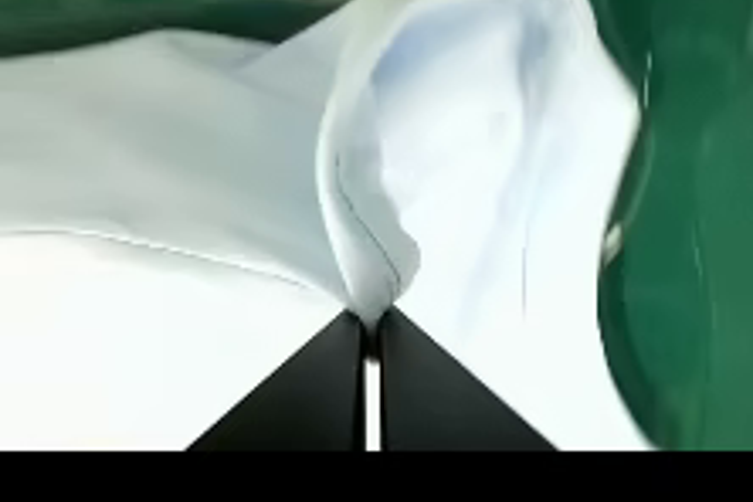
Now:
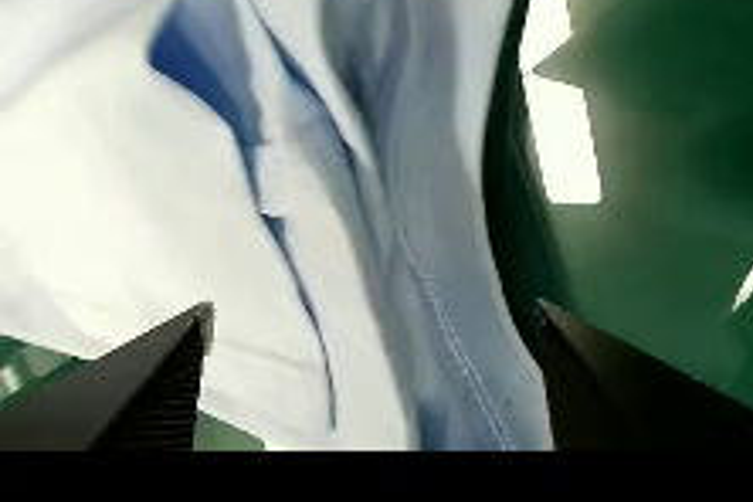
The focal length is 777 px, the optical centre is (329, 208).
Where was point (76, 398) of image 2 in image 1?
on the gripper
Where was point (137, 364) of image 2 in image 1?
on the gripper
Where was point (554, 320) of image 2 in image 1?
on the gripper
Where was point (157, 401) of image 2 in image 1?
on the gripper
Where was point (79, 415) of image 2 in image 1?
on the gripper
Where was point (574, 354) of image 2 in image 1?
on the gripper
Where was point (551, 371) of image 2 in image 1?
on the gripper
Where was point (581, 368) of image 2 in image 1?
on the gripper
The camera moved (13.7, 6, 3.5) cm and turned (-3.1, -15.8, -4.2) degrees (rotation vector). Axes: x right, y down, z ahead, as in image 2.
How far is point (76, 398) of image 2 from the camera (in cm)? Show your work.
Same point in image 1: it moves with the camera, so can't triangulate
Estimated depth ≈ 12.0 cm
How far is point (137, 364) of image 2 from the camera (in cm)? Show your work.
Same point in image 1: it moves with the camera, so can't triangulate
Estimated depth ≈ 13.4 cm
